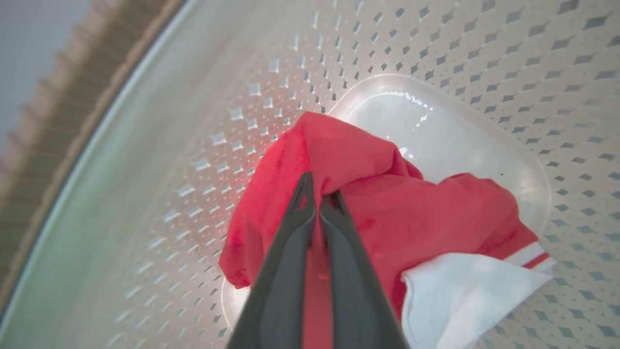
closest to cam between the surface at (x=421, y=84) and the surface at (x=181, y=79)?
The surface at (x=421, y=84).
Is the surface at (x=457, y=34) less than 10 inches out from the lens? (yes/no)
Yes.
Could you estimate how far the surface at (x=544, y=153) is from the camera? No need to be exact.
About 6 inches.
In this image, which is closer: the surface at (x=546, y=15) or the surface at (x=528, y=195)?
The surface at (x=546, y=15).
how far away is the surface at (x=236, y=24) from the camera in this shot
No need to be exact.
About 9 inches.
